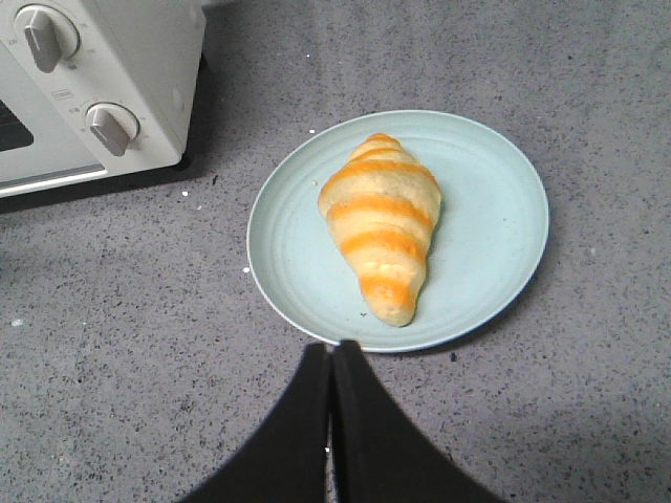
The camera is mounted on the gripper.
Choose which is wider in reality, the pale green plate at <490, 236> or the bread. -> The pale green plate.
Which side of the image would the pale green plate at <490, 236> move toward on its way to the bread, the left or the right? -> Left.
